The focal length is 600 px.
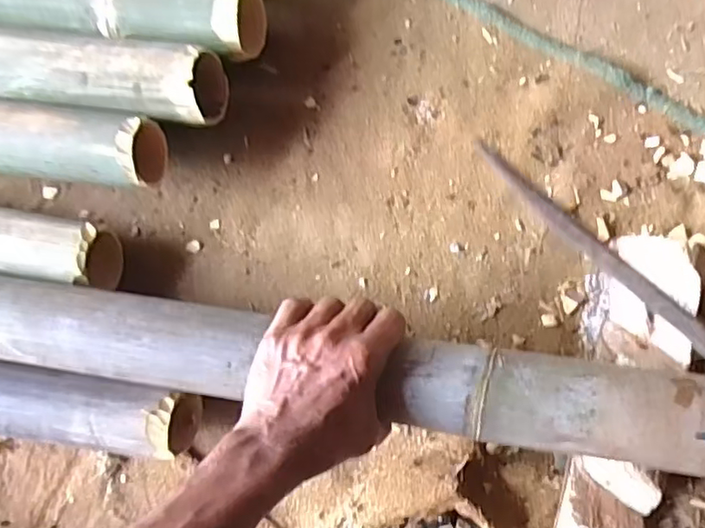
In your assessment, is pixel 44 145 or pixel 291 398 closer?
pixel 291 398

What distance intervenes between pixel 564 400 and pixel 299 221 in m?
0.294

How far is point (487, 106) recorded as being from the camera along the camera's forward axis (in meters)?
0.567

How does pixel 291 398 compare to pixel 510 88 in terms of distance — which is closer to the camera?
pixel 291 398

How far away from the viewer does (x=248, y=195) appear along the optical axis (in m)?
0.585

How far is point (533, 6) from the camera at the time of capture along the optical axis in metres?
0.581

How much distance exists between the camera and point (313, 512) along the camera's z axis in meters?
0.506

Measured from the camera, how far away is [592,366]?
1.334ft

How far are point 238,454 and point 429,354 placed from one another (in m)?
0.148

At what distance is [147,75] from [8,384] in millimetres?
271

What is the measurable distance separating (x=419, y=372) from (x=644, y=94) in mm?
337

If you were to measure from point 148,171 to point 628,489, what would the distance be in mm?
474

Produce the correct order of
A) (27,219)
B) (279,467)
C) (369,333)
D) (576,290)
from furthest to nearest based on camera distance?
(27,219) > (576,290) > (369,333) > (279,467)

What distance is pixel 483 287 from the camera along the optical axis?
0.526m

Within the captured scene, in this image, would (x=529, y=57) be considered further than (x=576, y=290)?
Yes

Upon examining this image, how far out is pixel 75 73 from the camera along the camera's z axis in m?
0.531

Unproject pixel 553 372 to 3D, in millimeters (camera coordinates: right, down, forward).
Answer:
(144, 78, 407)

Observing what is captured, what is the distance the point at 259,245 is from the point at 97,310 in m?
0.151

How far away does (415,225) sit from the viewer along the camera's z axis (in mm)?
553

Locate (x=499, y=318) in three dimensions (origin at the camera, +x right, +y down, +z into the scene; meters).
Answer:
(0.132, 0.050, 0.517)

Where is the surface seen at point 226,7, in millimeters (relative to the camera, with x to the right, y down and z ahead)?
(-101, -210, 537)

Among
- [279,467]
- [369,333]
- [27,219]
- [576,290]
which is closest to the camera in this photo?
[279,467]

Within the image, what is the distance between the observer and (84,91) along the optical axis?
538mm
